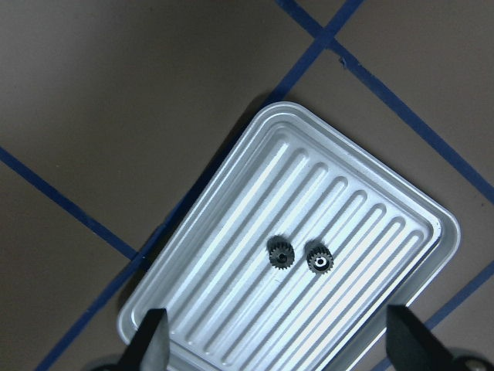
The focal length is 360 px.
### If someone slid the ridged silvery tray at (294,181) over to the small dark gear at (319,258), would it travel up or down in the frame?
Down.

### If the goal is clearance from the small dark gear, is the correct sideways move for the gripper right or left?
Left.

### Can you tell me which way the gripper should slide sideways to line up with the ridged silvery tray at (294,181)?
Right.

